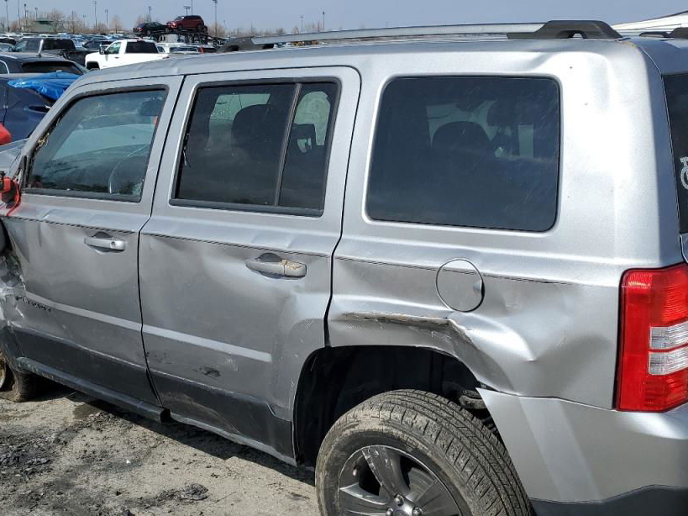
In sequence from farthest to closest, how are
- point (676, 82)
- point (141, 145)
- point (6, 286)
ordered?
point (6, 286)
point (141, 145)
point (676, 82)

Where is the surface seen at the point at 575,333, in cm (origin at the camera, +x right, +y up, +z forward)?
(64, -21, 229)

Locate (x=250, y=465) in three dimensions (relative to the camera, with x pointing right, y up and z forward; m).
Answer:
(-0.45, -1.01, 3.98)

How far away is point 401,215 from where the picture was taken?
8.89 feet

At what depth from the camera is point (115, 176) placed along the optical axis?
3743 mm

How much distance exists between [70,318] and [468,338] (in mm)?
2222

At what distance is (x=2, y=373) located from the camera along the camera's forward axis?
15.8 feet

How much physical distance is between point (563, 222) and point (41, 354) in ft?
9.66

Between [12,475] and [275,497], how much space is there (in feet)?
4.37

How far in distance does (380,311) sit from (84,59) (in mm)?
28477

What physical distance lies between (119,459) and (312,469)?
105 centimetres

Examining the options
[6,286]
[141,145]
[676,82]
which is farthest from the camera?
[6,286]

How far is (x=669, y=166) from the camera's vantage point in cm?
229

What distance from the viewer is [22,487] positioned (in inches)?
151

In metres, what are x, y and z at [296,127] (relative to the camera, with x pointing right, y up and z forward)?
(-0.18, 0.48, 3.07)

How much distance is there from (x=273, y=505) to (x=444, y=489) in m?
1.21

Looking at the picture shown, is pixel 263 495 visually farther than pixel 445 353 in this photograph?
Yes

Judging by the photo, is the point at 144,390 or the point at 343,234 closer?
the point at 343,234

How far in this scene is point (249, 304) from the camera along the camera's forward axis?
3.10 metres

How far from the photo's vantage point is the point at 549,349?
7.66 ft

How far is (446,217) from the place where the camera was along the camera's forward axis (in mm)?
2604

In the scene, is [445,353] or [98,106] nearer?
[445,353]

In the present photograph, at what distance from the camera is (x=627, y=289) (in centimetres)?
221
